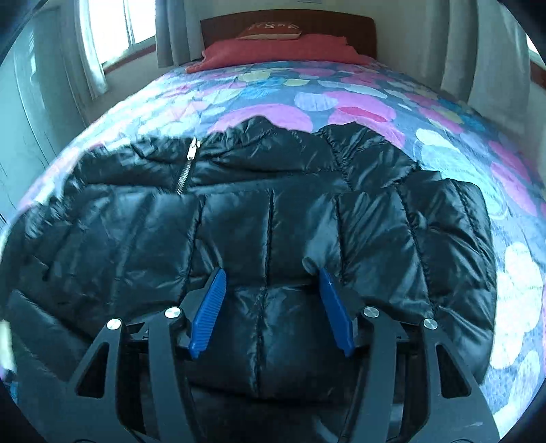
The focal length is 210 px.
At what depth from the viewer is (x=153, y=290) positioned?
106mm

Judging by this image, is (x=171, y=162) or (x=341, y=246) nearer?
(x=341, y=246)

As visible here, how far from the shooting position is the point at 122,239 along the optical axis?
129 millimetres

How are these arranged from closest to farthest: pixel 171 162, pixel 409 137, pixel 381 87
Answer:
pixel 171 162 < pixel 409 137 < pixel 381 87

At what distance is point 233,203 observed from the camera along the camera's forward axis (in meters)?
0.147

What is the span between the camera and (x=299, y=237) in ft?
0.417

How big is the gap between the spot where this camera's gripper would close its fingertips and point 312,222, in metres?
0.043

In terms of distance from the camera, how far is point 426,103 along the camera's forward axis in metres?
0.394

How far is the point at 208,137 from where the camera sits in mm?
205

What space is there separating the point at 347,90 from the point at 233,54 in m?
0.814

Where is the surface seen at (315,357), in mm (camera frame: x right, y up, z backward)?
(20, -68, -86)

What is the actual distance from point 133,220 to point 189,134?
198 millimetres

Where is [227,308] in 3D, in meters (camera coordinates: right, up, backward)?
(-0.025, -0.047, -0.106)

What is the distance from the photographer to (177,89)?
57.3cm

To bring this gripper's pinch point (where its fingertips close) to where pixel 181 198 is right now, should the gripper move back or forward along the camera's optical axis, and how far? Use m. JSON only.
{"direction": "forward", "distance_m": 0.023}

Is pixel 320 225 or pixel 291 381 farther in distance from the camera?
pixel 320 225

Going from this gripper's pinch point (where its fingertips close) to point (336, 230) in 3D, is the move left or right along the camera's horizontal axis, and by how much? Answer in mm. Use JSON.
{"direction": "right", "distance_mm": 39}

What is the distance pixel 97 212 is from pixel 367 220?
0.744 ft

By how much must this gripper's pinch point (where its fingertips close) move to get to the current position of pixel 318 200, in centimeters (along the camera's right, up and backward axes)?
(3.0, 5.1, -1.5)

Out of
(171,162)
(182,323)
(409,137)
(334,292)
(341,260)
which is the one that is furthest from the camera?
(409,137)

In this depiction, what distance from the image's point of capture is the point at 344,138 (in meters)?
0.184

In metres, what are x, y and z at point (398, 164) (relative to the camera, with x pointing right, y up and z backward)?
(0.112, 0.051, -0.160)

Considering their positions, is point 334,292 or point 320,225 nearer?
point 334,292

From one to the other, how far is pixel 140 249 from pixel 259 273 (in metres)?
0.085

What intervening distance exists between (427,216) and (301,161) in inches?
4.36

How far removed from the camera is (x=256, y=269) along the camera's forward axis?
0.118m

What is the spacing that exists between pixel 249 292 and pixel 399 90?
66.2 centimetres
